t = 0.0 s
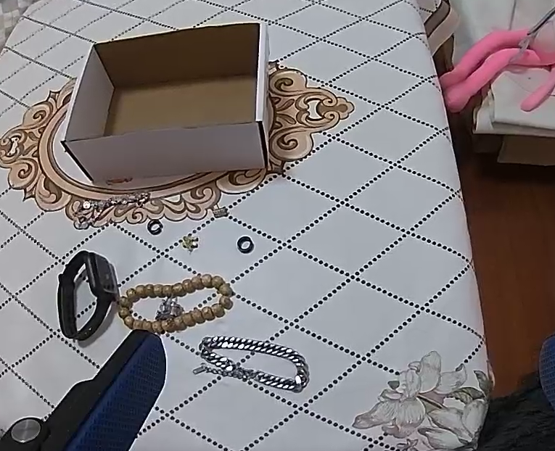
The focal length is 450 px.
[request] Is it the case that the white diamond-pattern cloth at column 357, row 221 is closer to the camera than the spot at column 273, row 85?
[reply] yes
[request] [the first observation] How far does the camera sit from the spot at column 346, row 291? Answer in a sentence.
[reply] The distance from the camera to the spot at column 346, row 291 is 357mm.
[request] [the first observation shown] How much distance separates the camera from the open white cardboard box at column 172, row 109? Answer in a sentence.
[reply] The distance between the camera and the open white cardboard box at column 172, row 109 comes out to 438mm.
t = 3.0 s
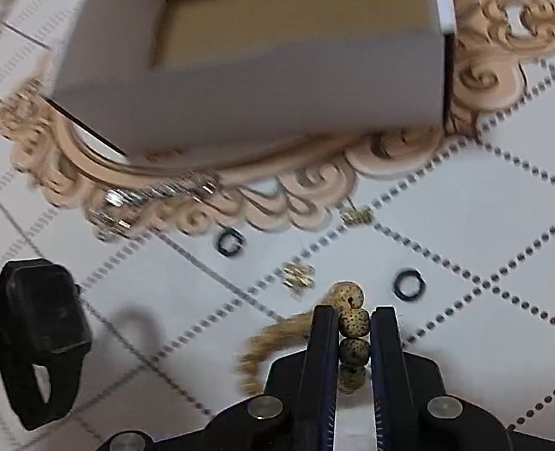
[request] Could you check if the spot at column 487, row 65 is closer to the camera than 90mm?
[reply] no
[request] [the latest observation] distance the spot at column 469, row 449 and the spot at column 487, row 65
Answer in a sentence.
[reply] A string stretched from the spot at column 469, row 449 to the spot at column 487, row 65 would measure 191mm.
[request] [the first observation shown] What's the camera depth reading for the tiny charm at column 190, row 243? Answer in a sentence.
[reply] Relative to the camera, the tiny charm at column 190, row 243 sits at a depth of 380mm.
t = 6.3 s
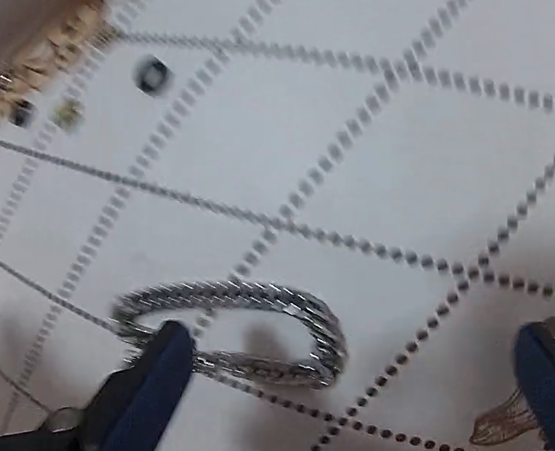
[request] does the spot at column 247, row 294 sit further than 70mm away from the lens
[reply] yes
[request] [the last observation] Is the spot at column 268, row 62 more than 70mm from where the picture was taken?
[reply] yes
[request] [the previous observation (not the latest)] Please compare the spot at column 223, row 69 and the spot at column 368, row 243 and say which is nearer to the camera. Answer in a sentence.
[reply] Comparing how far the spot at column 223, row 69 and the spot at column 368, row 243 are from the camera, the nearer is the spot at column 223, row 69.
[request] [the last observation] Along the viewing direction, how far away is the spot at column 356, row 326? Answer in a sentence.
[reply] From where the picture was taken, the spot at column 356, row 326 is about 134mm away.
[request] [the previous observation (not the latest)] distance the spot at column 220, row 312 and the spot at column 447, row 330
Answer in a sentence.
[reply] The direct distance between the spot at column 220, row 312 and the spot at column 447, row 330 works out to 101mm.
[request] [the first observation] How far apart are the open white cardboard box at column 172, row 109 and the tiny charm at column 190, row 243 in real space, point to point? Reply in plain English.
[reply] Straight-line distance, the open white cardboard box at column 172, row 109 to the tiny charm at column 190, row 243: 148mm.
